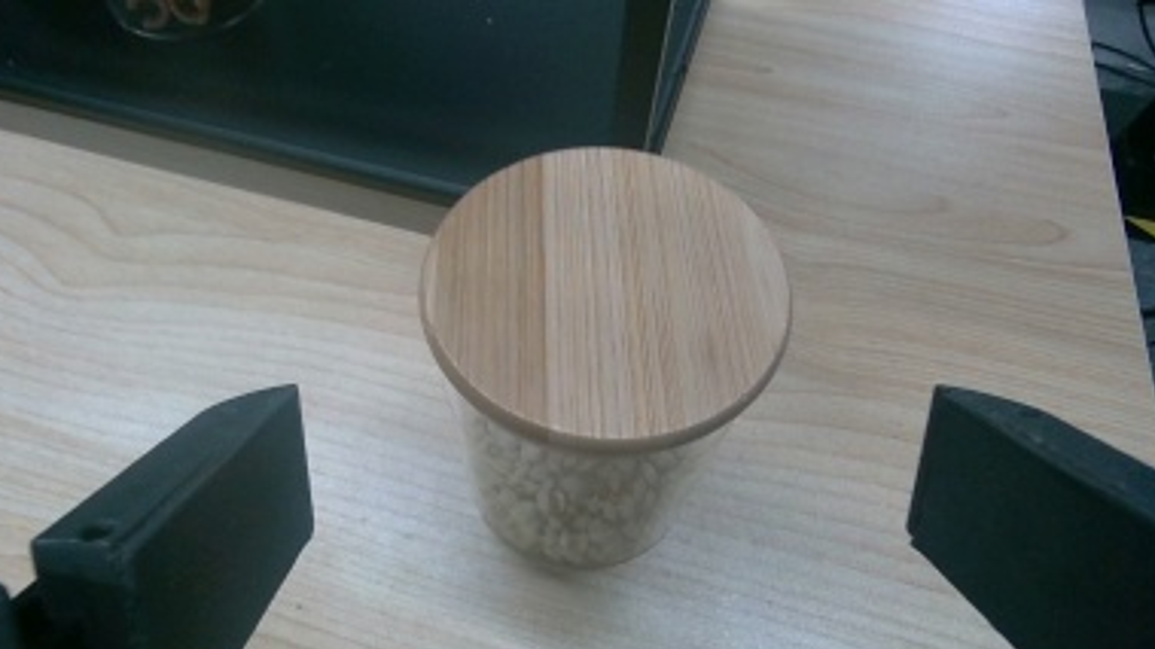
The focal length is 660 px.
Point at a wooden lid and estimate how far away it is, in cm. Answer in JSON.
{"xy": [601, 290], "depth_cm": 11.9}
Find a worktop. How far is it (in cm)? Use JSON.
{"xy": [135, 257], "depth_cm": 23.1}
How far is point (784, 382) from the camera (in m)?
0.208
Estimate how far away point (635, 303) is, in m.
0.117
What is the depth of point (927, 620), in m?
0.173
